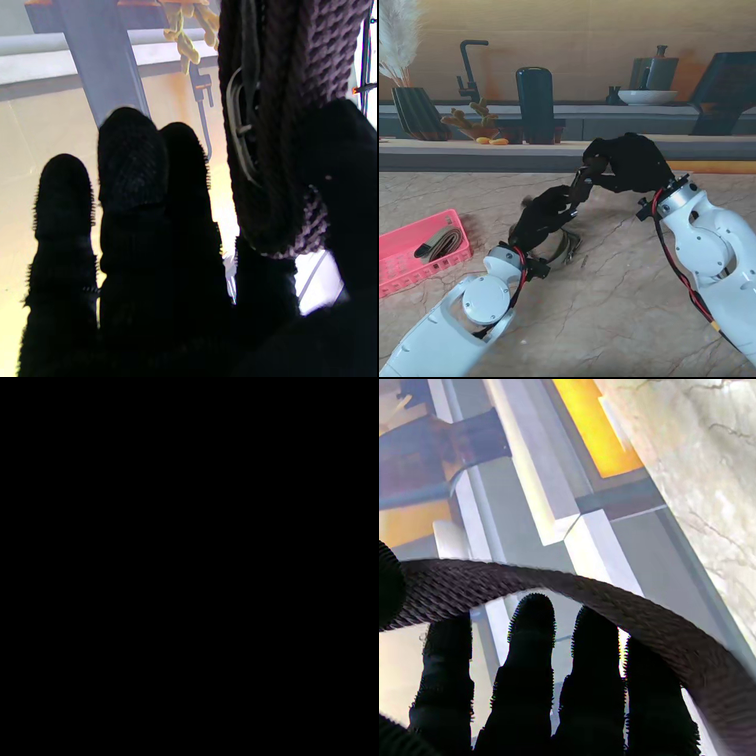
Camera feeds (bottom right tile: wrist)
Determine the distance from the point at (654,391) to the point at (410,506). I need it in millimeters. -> 373 millimeters.
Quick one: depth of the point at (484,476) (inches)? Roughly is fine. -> 20 inches.
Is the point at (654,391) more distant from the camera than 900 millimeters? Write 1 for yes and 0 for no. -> 0
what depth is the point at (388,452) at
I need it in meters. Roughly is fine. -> 0.55 meters.
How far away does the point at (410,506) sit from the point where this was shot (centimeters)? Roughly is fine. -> 50 centimeters.
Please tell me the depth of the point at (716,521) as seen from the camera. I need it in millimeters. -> 389 millimeters.
